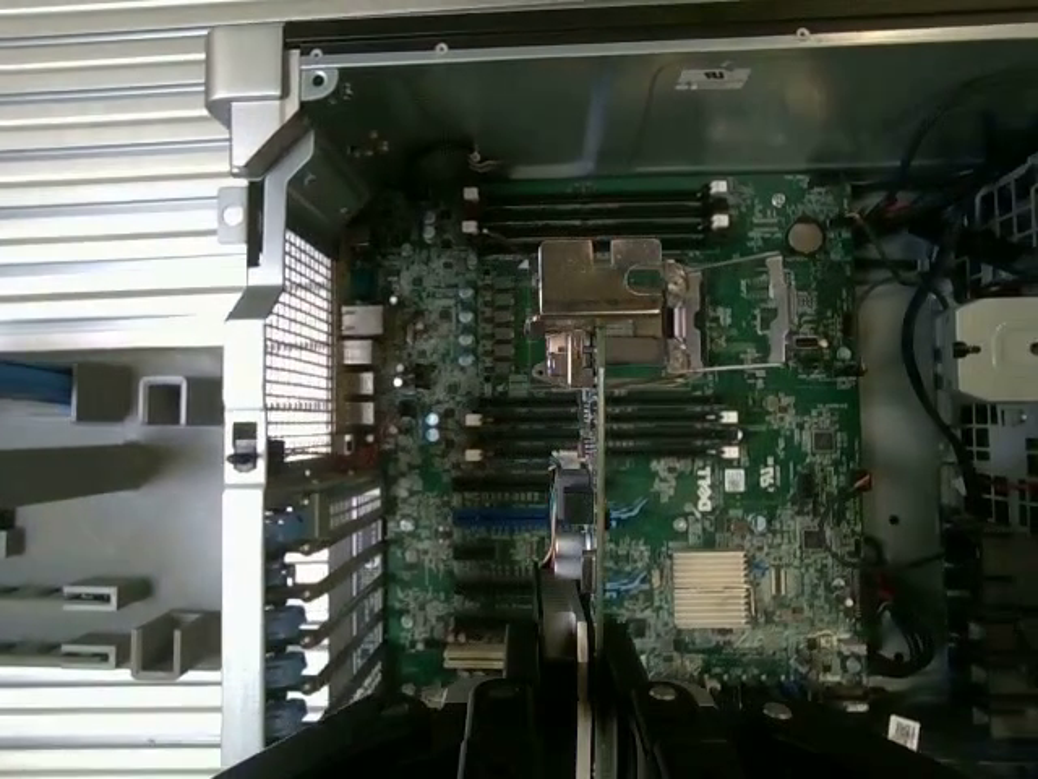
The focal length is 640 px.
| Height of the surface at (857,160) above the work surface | 20mm |
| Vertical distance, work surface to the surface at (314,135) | 147mm |
